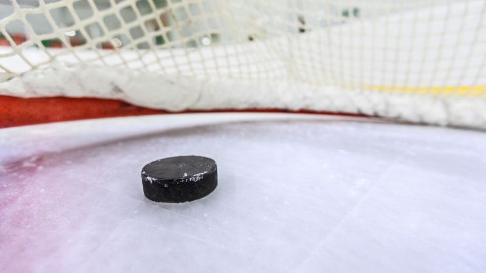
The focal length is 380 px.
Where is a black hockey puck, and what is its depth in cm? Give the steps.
Location: (179, 179)
Endpoints: (141, 183), (217, 174)
Size in pixels = √((217 - 141)² + (183 - 174)²) = 77 px
Actual size ≈ 7.6 cm
Depth = focal length · actual size / size in pixels = 380 · 7.6 / 77 = 37.5 cm
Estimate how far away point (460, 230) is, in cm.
33.3
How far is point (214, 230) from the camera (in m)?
0.33
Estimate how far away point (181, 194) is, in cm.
37.7
